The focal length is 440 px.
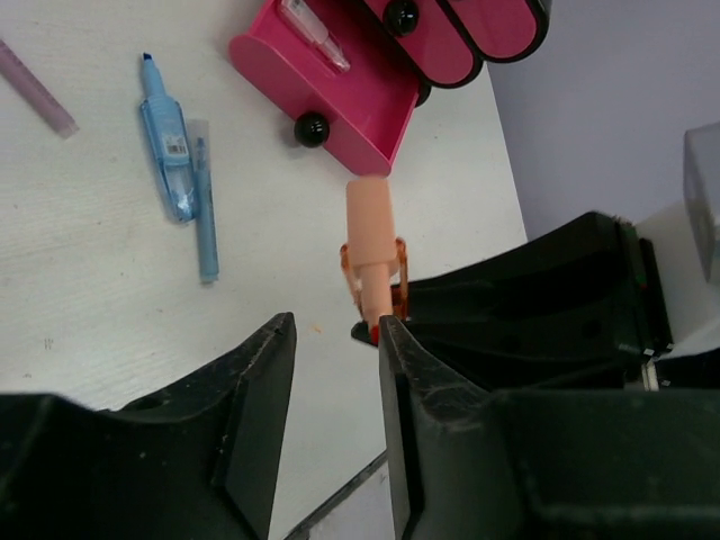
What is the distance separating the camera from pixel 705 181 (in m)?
0.132

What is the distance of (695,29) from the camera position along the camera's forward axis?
552mm

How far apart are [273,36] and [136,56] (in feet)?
0.402

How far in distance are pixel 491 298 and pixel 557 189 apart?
1.932 ft

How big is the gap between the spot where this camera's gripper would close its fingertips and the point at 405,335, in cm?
3.6

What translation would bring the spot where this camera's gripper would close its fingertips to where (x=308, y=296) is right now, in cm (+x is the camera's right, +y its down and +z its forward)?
(-3.2, 0.3, 24.0)

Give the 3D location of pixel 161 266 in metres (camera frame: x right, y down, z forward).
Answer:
(-0.131, -0.006, 0.303)

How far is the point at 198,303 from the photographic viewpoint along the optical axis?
0.318m

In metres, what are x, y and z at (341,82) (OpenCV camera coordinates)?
(-0.010, -0.188, 0.432)

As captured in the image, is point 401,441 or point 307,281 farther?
point 307,281

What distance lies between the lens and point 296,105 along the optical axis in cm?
37.5

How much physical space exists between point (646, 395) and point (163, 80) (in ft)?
1.167

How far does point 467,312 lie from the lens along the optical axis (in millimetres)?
223

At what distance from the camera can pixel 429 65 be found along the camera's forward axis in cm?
41.6

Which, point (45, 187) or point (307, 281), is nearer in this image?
point (45, 187)

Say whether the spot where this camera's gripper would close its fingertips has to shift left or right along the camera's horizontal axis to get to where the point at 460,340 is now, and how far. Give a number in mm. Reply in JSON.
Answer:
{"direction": "right", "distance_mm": 54}

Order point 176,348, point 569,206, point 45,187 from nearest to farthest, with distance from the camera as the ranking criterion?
point 45,187 < point 176,348 < point 569,206

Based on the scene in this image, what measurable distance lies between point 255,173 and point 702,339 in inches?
12.20

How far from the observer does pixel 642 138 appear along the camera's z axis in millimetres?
619

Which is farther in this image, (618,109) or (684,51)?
(618,109)

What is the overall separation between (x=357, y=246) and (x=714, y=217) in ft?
0.367

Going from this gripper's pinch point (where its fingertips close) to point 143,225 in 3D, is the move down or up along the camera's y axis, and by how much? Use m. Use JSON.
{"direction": "up", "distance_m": 0.050}

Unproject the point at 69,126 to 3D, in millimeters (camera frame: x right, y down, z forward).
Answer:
(-172, -90, 266)

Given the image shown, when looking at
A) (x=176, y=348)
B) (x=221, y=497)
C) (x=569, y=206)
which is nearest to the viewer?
(x=221, y=497)

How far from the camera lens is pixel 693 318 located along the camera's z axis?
0.154 metres

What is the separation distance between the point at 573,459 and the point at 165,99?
0.335 metres

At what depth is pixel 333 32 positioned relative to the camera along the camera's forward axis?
0.422 m
